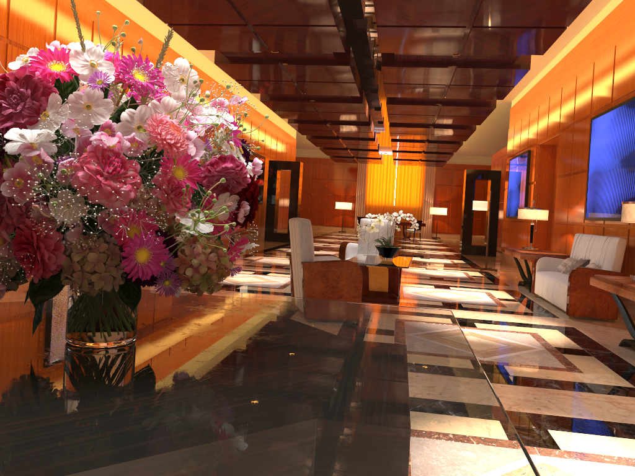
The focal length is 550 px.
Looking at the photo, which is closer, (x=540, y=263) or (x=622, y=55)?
(x=622, y=55)

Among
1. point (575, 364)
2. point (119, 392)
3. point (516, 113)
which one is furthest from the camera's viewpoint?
point (516, 113)

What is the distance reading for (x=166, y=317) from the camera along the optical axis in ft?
4.76

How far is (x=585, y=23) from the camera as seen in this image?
336 inches

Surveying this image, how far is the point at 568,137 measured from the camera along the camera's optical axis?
9.00 m

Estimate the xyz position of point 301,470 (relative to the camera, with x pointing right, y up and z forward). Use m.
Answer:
(-0.02, -0.30, 0.64)

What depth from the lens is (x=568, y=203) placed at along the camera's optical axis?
347 inches

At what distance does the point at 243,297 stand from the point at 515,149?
12.7 metres

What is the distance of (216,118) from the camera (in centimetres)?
112

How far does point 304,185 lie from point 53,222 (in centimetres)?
2758

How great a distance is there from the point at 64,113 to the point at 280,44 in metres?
6.92

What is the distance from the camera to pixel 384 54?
8329mm

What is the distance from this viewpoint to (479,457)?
705mm

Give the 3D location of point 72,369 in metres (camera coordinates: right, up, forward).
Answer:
(-0.43, -0.27, 0.97)

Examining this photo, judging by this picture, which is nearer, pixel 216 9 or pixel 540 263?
pixel 216 9

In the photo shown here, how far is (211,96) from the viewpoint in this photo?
12108 millimetres

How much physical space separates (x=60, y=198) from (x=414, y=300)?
20.3ft

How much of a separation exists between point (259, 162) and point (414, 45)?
641 centimetres

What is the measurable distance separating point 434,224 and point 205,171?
2715cm

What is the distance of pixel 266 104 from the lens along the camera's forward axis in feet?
39.2

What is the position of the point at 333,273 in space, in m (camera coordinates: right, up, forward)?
(0.14, -0.53, 5.01)

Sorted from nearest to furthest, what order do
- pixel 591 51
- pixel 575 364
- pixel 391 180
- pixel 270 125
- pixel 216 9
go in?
pixel 575 364 < pixel 216 9 < pixel 591 51 < pixel 270 125 < pixel 391 180

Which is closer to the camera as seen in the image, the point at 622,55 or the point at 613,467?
the point at 613,467
